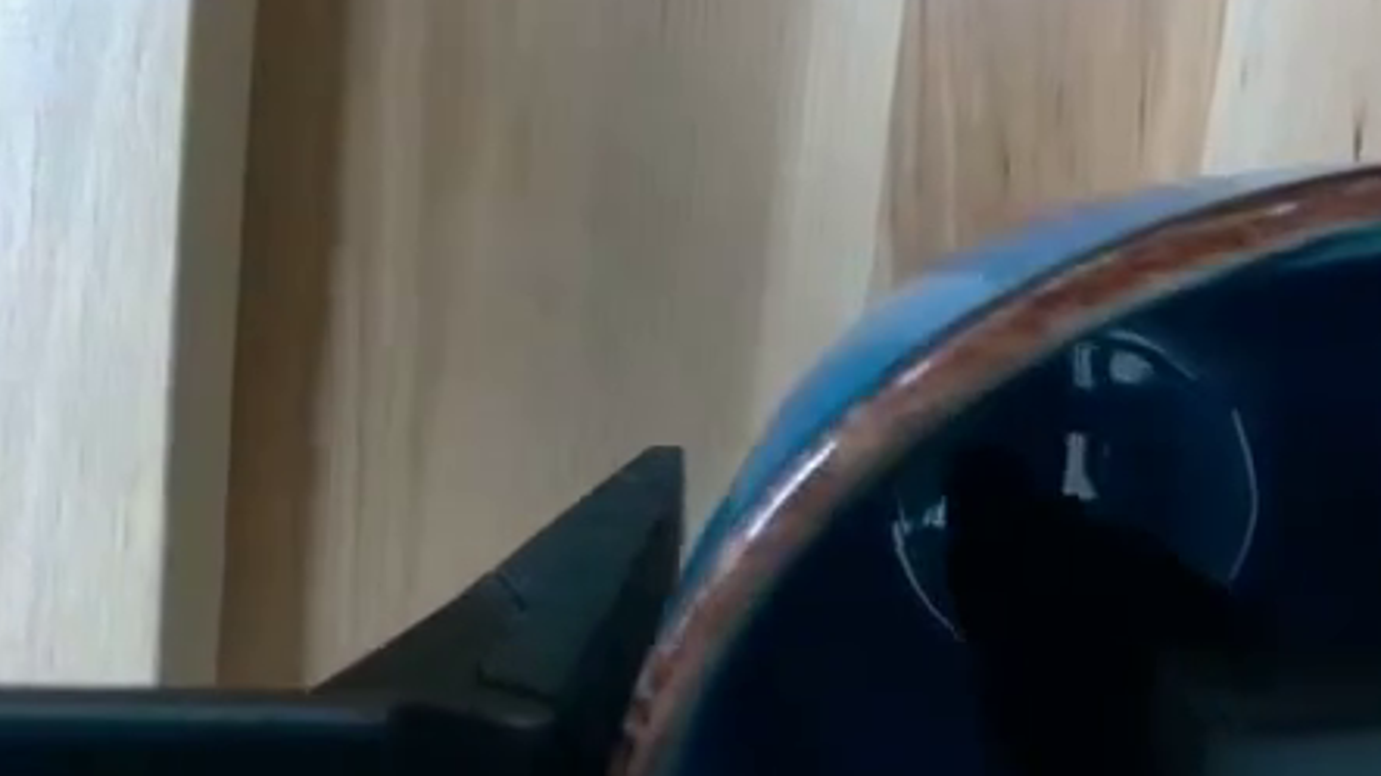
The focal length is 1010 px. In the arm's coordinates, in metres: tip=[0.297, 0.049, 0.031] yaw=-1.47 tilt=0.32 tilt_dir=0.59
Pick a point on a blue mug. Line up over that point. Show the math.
Blue mug: pixel (1363, 375)
Where the gripper would land: (830, 494)
Gap right in the image ≈ 0.063 m
Gap up in the image ≈ 0.012 m
Image right, in the arm's axes = (cos(yaw), sin(yaw)) = (cos(-1.47), sin(-1.47)) = (0.101, -0.995)
Image up, in the arm's axes = (-sin(yaw), cos(yaw)) = (0.995, 0.101)
Move = gap right * image right + gap up * image up = 0.063 * (0.101, -0.995) + 0.012 * (0.995, 0.101) = (0.018, -0.061) m
Goal = tip + move = (0.297, 0.049) + (0.018, -0.061) = (0.315, -0.012) m
Length of the move = sqrt(0.018^2 + (-0.061)^2) = 0.064 m
Lined up before moving (within 0.02 m)? 0.064 >= 0.02, so no
